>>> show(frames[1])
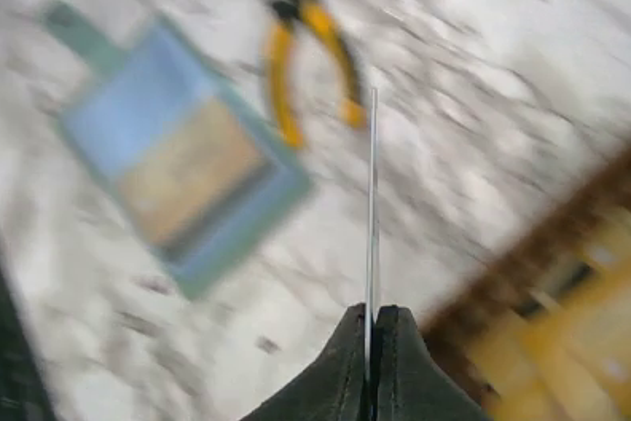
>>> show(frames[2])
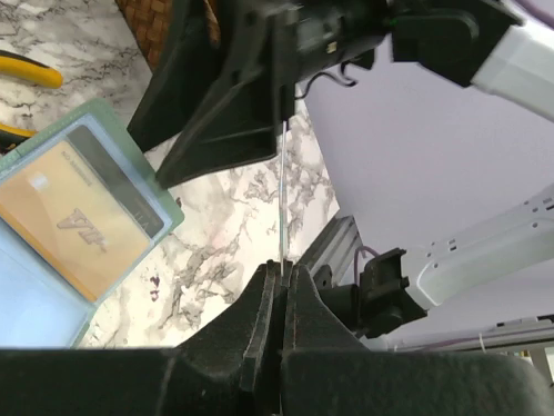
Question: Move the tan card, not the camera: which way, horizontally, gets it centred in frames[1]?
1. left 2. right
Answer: 2

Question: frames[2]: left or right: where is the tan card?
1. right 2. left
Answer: 2

